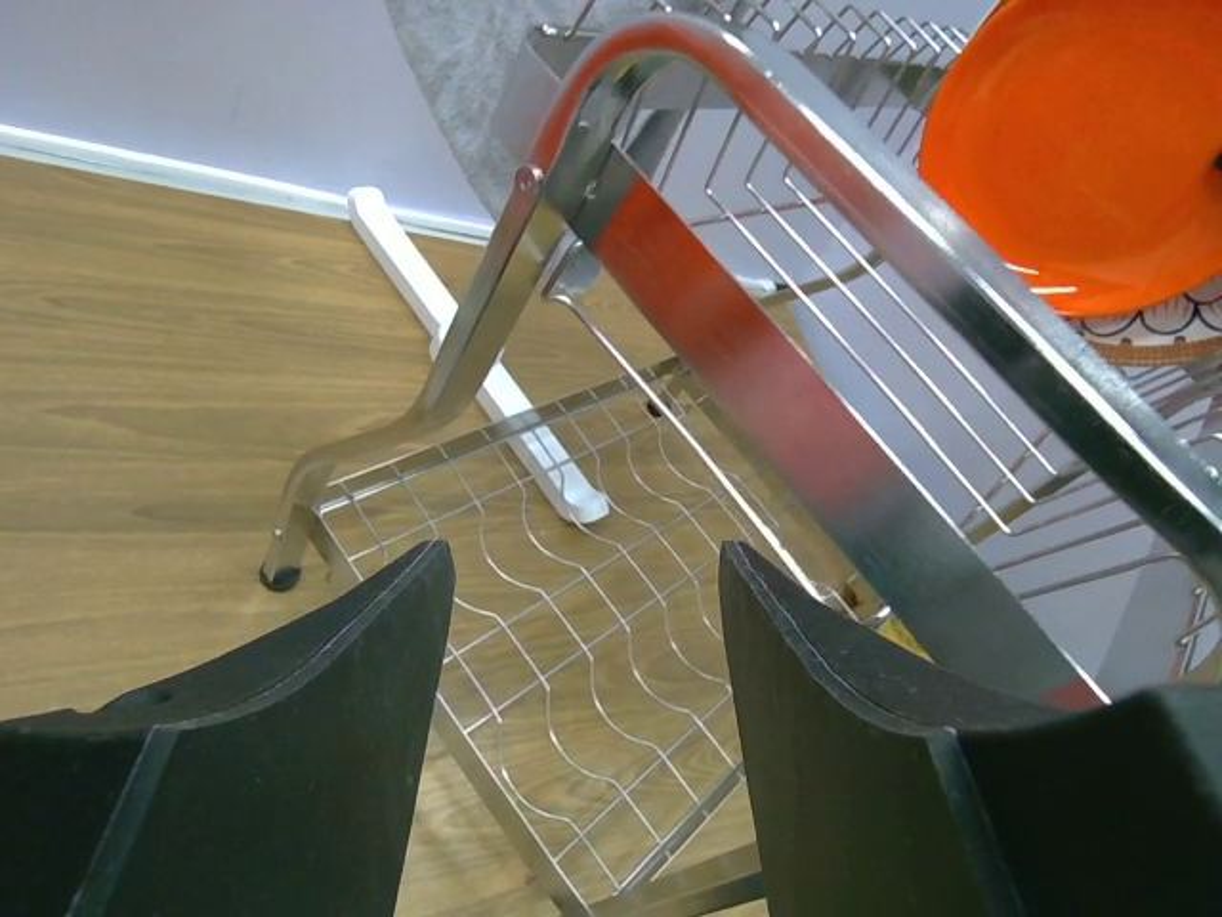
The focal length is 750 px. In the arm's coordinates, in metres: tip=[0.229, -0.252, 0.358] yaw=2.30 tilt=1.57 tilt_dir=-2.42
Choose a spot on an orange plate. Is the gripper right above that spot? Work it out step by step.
Orange plate: at (1072, 142)
Where the gripper would land: (301, 879)
Gap right in the picture ≈ 0.212 m
Gap up in the picture ≈ 0.251 m
Picture right, in the arm's axes = (cos(yaw), sin(yaw)) = (cos(2.30), sin(2.30)) = (-0.666, 0.746)
Picture up, in the arm's axes = (-sin(yaw), cos(yaw)) = (-0.746, -0.666)
Move = gap right × picture right + gap up × picture up = 0.212 × (-0.666, 0.746) + 0.251 × (-0.746, -0.666) = (-0.328, -0.009) m
Goal = tip + move = (0.229, -0.252) + (-0.328, -0.009) = (-0.099, -0.261) m
Length of the move = √((-0.328)² + (-0.009)²) = 0.328 m
Lined up (within 0.02 m)? 0.328 ≥ 0.02, so no
